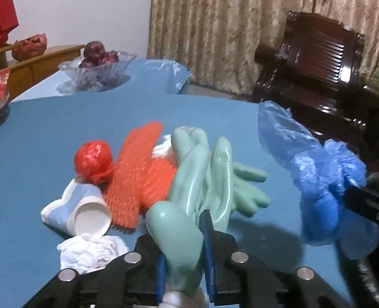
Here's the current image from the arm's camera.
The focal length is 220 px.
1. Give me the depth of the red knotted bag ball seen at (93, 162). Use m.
about 0.230 m
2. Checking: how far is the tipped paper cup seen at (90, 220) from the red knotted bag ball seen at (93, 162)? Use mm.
about 66 mm
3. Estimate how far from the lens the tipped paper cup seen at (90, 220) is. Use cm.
about 20.5 cm
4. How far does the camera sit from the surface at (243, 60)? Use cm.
about 199.4 cm
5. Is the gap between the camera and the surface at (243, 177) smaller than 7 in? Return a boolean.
false
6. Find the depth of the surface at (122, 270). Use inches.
about 2.7 in
